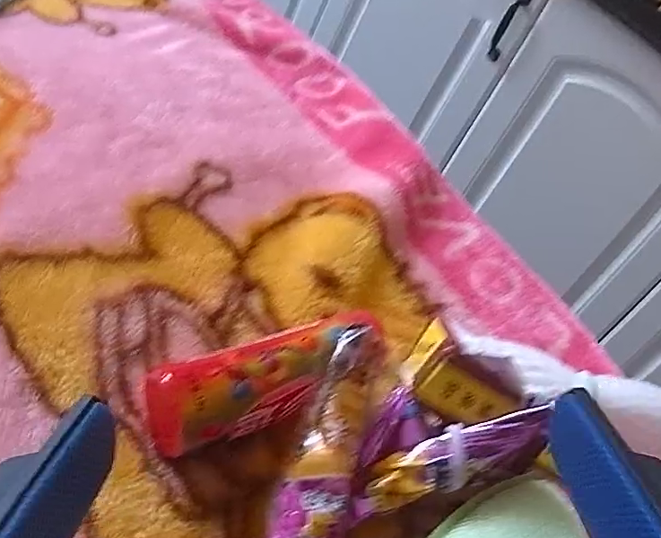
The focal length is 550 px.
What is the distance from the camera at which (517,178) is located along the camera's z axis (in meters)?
0.85

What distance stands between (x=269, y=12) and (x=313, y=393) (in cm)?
40.2

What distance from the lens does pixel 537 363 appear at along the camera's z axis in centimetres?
24.5

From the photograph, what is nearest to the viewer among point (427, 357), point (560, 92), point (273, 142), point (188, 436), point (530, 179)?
point (188, 436)

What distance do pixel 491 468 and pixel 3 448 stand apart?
17.1 centimetres

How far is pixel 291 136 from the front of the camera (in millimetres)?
343

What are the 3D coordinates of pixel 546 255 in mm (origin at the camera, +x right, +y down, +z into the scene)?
(350, -21, 848)

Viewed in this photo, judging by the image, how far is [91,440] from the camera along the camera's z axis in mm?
98

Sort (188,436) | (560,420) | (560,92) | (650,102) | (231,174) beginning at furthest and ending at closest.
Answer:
(560,92), (650,102), (231,174), (188,436), (560,420)

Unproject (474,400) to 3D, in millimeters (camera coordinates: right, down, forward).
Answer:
(55, 51, 205)

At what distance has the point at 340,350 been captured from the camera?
19.3 centimetres

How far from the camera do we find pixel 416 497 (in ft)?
0.61

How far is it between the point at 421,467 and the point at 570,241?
2.375 ft

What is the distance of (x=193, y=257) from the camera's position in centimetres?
24.6

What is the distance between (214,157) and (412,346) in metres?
0.15

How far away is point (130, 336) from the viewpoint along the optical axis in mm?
205

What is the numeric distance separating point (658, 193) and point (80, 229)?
744mm

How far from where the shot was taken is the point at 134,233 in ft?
0.79

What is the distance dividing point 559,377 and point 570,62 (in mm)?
646

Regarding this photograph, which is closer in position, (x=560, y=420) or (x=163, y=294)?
(x=560, y=420)

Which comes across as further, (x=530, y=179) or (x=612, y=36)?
(x=530, y=179)

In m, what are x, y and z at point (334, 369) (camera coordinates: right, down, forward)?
(0.001, 0.035, 0.190)

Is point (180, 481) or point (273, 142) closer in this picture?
point (180, 481)
